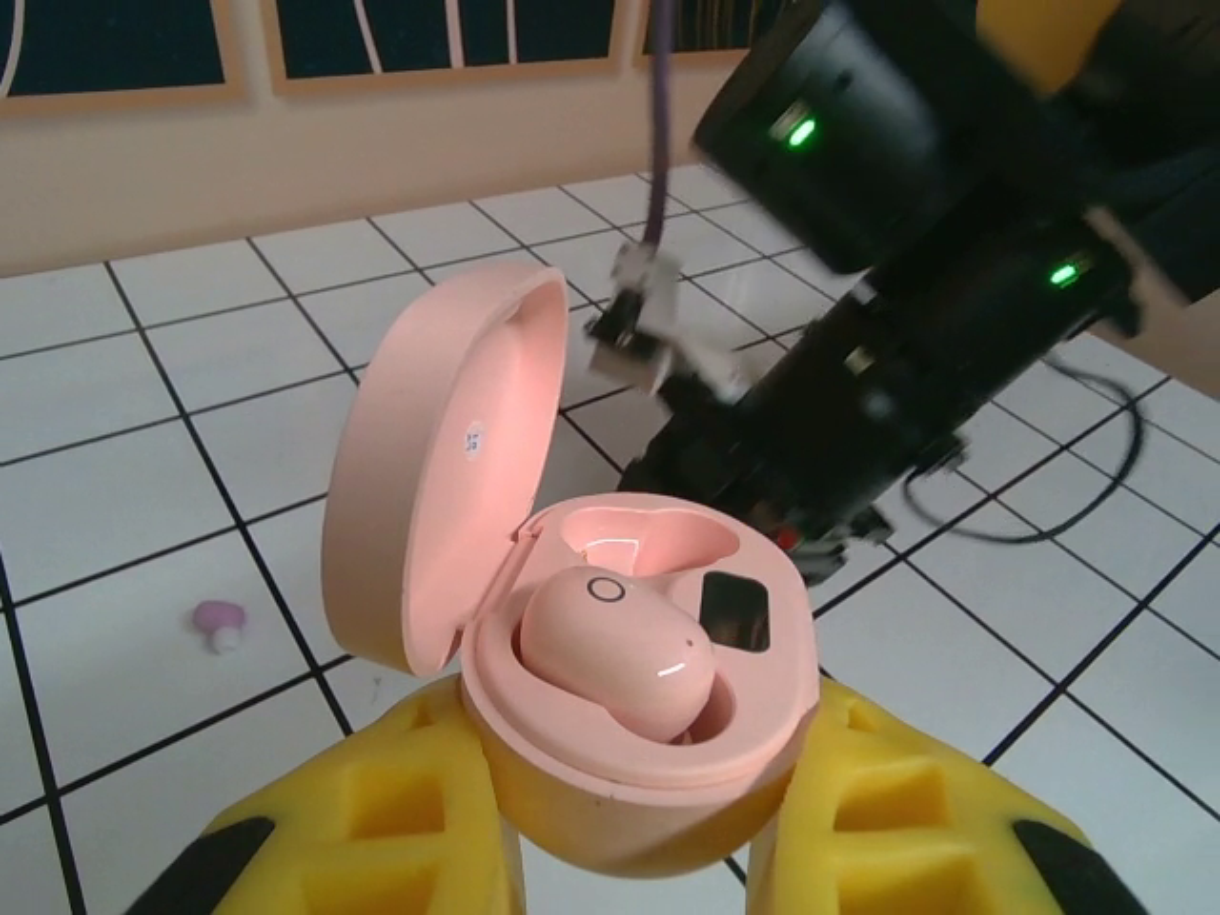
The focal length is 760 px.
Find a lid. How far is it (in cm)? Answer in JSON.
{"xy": [429, 372], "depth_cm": 6.4}
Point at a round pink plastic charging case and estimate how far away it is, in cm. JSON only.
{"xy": [439, 553], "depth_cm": 8.7}
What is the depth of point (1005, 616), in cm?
40.7
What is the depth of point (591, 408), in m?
0.492
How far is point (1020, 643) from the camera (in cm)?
39.5
